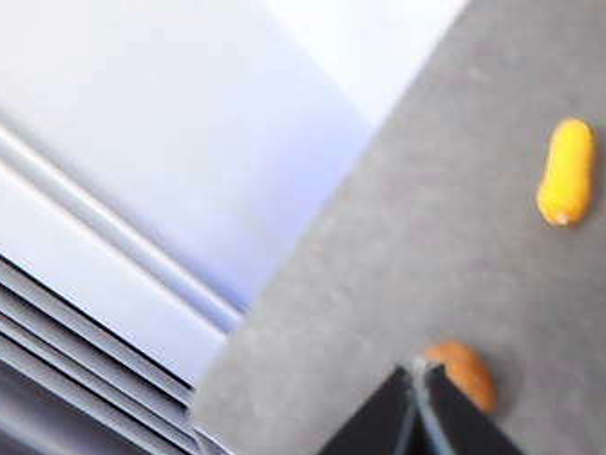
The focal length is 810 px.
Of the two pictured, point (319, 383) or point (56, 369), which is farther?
point (56, 369)

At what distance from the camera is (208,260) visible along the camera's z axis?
168.3 centimetres

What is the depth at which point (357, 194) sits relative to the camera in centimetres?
104.6

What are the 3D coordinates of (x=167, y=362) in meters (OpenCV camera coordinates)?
(-0.267, 0.270, 1.696)

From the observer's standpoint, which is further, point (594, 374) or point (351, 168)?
point (351, 168)

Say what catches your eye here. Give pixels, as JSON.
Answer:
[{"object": "potato", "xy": [460, 374]}]

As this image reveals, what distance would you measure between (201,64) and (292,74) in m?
0.192

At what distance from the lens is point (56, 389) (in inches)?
63.44

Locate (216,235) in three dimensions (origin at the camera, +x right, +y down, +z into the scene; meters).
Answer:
(-0.172, 0.016, 1.681)

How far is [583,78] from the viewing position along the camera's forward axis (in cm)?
86.5

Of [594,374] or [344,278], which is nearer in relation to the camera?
[594,374]

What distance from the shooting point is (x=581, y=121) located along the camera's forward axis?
780mm

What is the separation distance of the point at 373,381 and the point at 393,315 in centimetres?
7.8

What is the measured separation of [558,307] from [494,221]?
0.510 feet

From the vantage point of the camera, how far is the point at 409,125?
106.4 cm

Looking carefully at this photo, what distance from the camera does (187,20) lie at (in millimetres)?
1583

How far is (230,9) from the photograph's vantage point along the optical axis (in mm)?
1621

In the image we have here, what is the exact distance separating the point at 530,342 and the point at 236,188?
1.069m
